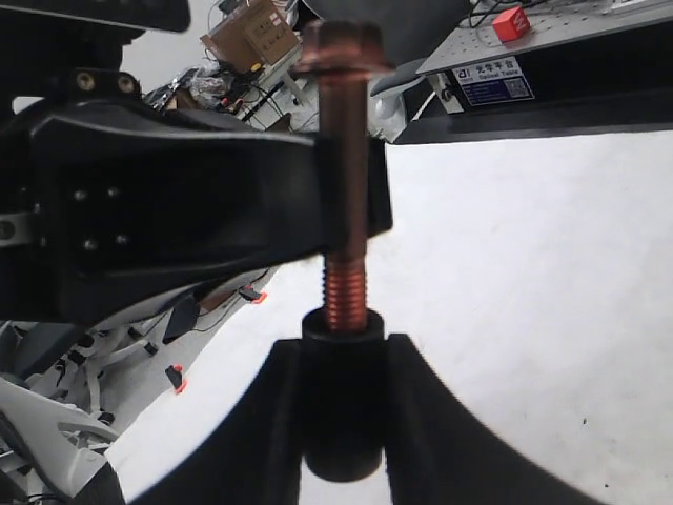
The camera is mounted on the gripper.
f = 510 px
line length the black sleeve at (343, 400) to the bolt at (345, 159) = 5 cm
Euclidean distance pixel (118, 396) to pixel (175, 95) = 140 cm
the black sleeve at (343, 400)/pixel (118, 396) farther from lens = pixel (118, 396)
